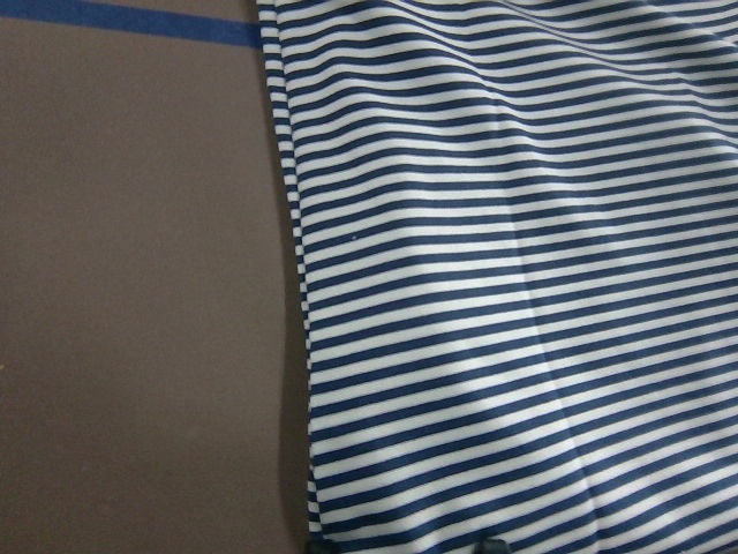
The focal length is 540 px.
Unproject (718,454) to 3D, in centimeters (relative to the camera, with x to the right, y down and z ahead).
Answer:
(12.5, 6.2, 19.0)

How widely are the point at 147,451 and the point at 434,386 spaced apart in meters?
0.087

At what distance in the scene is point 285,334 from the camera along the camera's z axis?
17.2 cm

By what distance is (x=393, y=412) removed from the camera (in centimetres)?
16.4

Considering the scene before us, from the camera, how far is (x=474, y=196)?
190mm

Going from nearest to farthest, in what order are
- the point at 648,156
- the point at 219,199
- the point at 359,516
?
1. the point at 359,516
2. the point at 219,199
3. the point at 648,156

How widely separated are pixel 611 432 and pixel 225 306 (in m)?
0.137

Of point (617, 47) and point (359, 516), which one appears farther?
point (617, 47)

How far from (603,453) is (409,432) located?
7.0 cm

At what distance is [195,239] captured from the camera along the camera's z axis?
0.172 metres

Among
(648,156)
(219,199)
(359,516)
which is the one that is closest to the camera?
(359,516)

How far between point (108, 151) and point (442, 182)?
11.0cm

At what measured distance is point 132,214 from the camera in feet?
0.557

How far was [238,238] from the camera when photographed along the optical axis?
0.176 m

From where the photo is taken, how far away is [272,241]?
17.8cm

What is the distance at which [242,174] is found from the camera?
0.181 m

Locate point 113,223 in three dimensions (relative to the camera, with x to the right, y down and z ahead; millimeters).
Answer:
(-80, -18, 168)

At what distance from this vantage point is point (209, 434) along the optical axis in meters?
0.160

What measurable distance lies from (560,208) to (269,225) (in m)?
0.106

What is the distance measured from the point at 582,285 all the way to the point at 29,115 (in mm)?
196

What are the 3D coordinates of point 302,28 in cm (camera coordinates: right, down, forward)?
(-2.4, -9.2, 19.5)

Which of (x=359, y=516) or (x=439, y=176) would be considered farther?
(x=439, y=176)

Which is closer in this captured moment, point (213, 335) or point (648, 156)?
point (213, 335)
